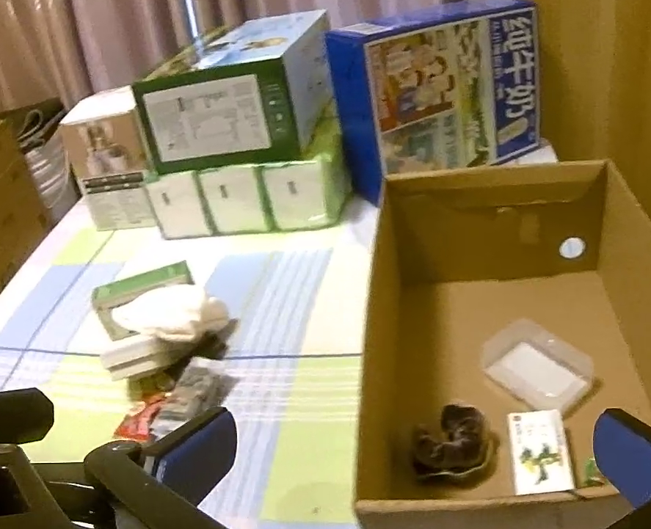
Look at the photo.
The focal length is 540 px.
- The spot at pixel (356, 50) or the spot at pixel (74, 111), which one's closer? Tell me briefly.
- The spot at pixel (356, 50) is closer.
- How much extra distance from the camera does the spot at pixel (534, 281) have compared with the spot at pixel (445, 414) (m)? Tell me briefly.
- The spot at pixel (534, 281) is farther by 0.139 meters.
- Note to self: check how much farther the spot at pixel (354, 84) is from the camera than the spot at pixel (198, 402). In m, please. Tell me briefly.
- Looks like 0.152 meters.
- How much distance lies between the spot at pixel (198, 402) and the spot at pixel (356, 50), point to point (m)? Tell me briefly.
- The distance is about 0.403 meters.
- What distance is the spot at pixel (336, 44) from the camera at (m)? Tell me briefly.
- Looks like 0.617 meters.
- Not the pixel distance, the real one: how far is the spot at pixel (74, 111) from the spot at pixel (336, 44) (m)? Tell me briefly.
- It's about 0.398 meters.
